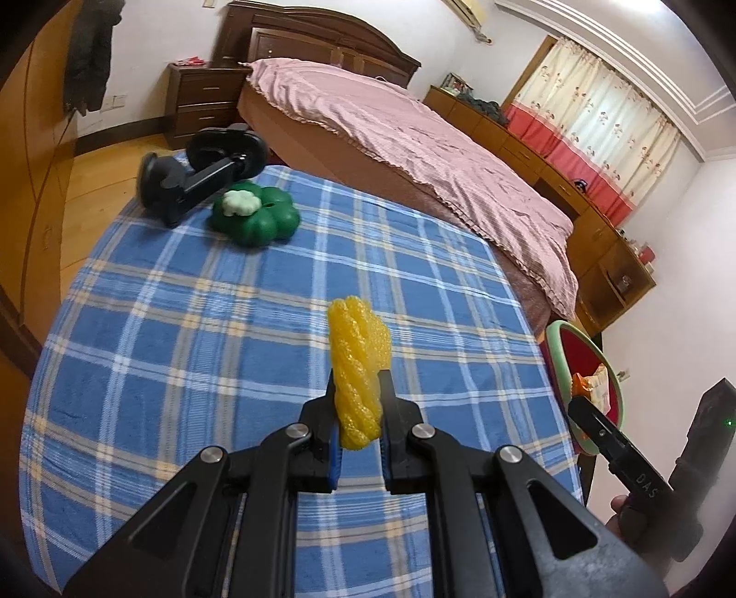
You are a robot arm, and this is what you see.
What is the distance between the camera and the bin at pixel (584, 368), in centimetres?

43.2 cm

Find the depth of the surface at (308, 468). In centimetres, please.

6.4 cm

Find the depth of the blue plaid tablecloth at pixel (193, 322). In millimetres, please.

191 mm

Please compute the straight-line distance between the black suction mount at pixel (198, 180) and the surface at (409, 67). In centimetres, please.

306.4 cm

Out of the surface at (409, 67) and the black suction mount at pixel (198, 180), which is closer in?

the black suction mount at pixel (198, 180)

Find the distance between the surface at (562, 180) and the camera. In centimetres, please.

220.8 cm

